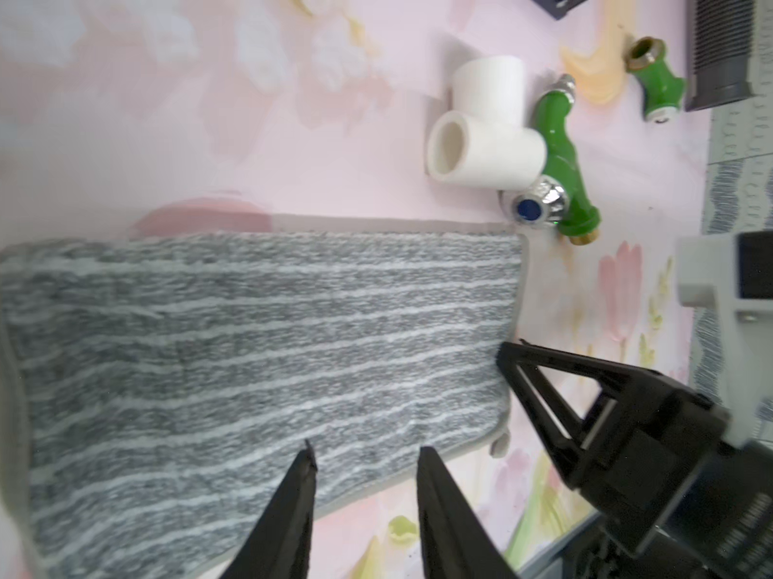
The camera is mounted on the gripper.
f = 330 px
Question: How far in the gripper's pointing direction does the dishcloth at pixel column 235, row 360 lie beyond the fingertips (cm)? Round it. Just the number.
Answer: 4

Question: What move in the plane at right angles to the fingers makes the tool tip face the dishcloth at pixel column 235, row 360 head-on (cm)? Round it.
Answer: 5 to the left / 0 up

